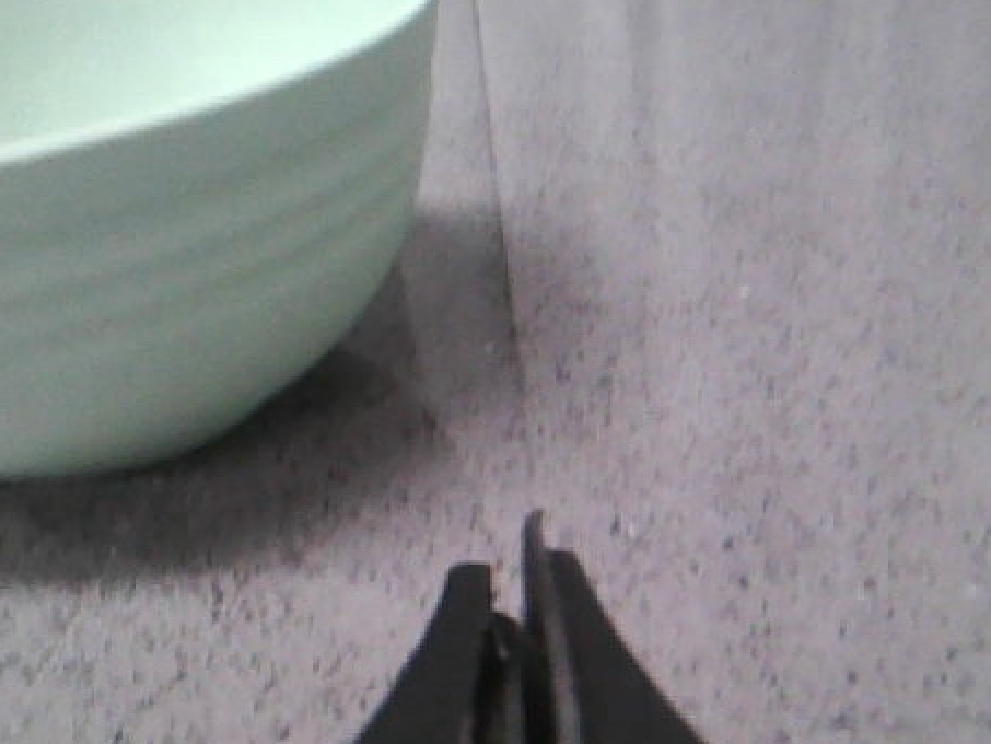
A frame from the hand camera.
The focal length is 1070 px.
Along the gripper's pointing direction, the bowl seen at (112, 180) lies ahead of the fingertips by 0.083 metres.
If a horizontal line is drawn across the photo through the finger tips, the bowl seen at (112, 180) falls above it.
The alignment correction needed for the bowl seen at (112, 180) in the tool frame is 0.068 metres to the left and 0.033 metres up.
